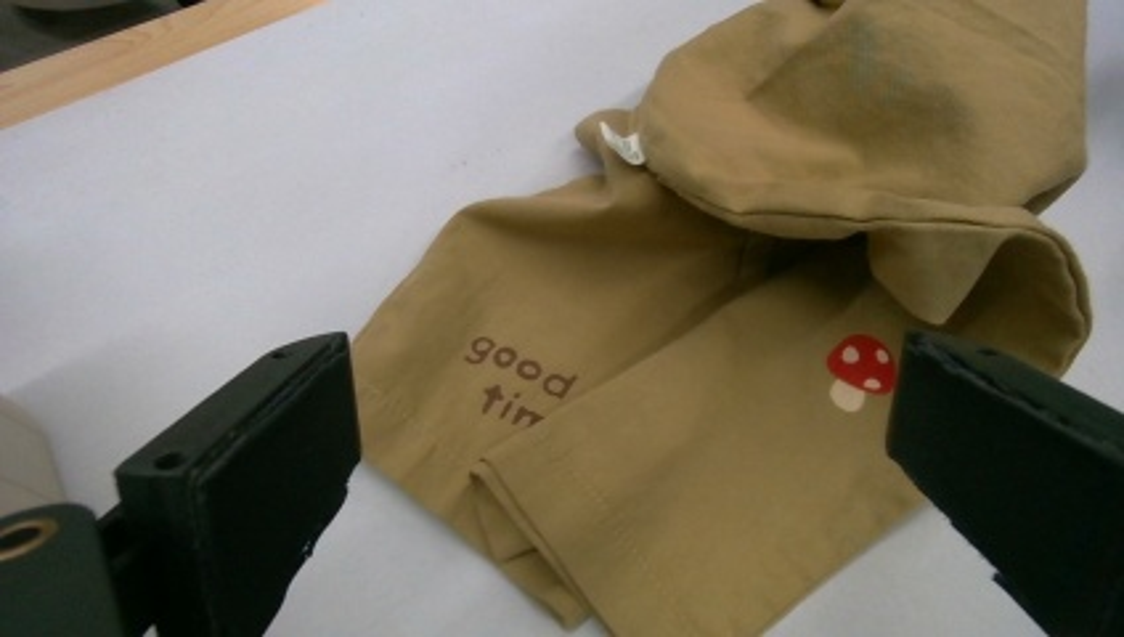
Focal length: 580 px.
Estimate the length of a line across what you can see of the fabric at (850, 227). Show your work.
Physical size ≈ 23.0 cm
Edge pixels: (466, 538), (1083, 40)
Size in pixels = √((1083 - 466)² + (538 - 40)²) = 793 px
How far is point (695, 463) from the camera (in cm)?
19.0
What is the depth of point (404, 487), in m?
0.193
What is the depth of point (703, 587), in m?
0.175
